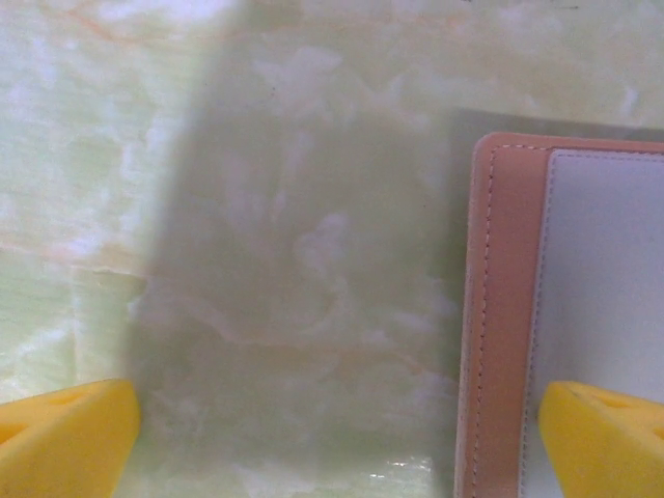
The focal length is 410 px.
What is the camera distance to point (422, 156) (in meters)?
0.097

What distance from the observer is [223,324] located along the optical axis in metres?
0.095

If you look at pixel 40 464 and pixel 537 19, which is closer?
pixel 40 464

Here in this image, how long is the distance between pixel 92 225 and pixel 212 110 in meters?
0.037

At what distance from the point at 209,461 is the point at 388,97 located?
0.317 feet

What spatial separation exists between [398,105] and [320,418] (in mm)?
78

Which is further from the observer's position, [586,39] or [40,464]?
[586,39]

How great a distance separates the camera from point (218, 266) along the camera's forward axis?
94 millimetres

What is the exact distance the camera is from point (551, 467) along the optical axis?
0.098m

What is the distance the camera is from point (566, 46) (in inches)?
3.89

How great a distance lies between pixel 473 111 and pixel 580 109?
0.091 feet

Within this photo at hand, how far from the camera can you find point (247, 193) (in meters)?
0.094

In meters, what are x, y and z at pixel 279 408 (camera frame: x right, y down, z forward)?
(-0.013, 0.038, 0.098)

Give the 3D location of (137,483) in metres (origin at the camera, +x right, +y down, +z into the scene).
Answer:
(-0.046, 0.056, 0.096)

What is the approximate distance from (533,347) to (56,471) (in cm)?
10.0

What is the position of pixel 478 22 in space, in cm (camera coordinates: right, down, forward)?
(3.5, -5.4, 9.6)

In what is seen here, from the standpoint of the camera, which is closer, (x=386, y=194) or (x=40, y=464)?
(x=40, y=464)

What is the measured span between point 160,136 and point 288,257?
0.040 metres

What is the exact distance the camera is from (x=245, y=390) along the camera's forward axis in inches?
3.81

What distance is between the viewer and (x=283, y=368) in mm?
97

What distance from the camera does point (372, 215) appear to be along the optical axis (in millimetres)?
97
